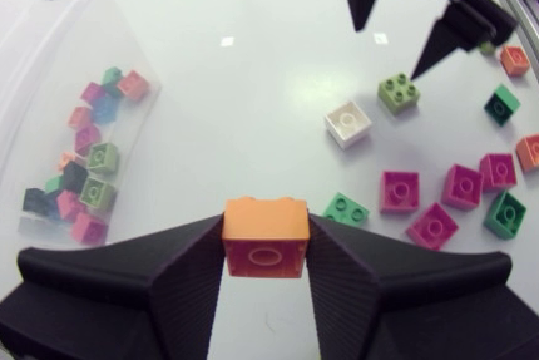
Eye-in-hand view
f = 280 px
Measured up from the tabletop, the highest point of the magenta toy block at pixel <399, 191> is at 2.2 centimeters.
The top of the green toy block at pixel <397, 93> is 2.2 centimeters above the tabletop.
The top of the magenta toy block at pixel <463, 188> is 2.3 centimeters above the tabletop.
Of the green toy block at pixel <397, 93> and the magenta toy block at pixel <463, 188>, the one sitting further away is the green toy block.
